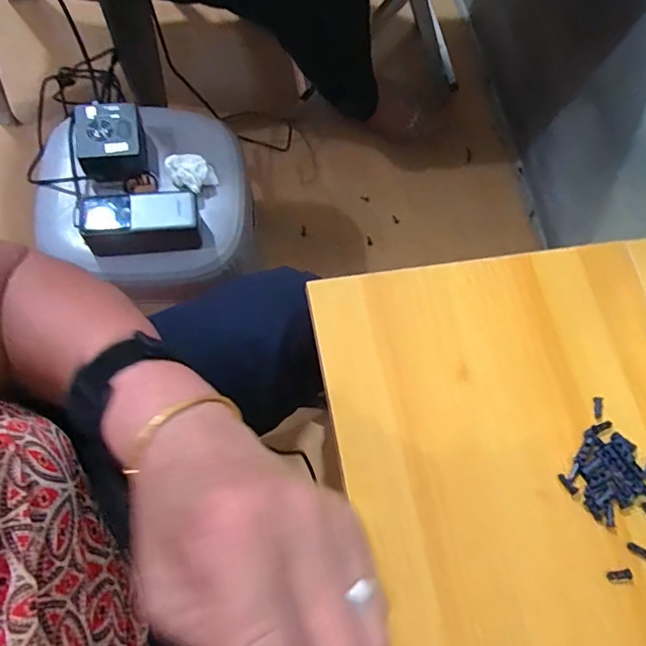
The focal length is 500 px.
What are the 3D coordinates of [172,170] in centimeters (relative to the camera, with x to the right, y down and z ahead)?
(-18.0, -18.3, 59.4)

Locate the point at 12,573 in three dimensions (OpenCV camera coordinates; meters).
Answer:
(-0.127, 0.103, 0.204)

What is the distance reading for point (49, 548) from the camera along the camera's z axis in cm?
22.3

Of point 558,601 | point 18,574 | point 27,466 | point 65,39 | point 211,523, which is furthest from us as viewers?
point 65,39

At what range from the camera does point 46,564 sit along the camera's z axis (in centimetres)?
21.9

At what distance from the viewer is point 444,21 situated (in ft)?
4.13

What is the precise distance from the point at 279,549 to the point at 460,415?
0.26 m

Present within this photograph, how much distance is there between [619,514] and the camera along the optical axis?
0.36 m

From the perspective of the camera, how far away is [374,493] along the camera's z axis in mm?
348

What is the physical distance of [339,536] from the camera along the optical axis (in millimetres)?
158

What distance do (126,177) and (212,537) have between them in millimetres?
543

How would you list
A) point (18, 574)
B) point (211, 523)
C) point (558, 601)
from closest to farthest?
point (211, 523) < point (18, 574) < point (558, 601)

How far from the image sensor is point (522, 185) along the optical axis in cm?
100.2

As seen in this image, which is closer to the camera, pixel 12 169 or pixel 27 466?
pixel 27 466

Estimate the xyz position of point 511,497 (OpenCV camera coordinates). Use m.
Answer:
(0.137, 0.127, 0.361)

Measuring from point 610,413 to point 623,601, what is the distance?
13.0 centimetres

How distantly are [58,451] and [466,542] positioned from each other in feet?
0.89

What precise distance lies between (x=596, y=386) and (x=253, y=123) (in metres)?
0.80

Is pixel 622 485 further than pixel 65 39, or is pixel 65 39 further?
pixel 65 39

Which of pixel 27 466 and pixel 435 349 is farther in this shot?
pixel 435 349

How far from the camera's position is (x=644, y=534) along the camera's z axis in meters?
0.36

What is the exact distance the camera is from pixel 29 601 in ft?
0.66

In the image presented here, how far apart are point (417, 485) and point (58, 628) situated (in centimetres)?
23.1
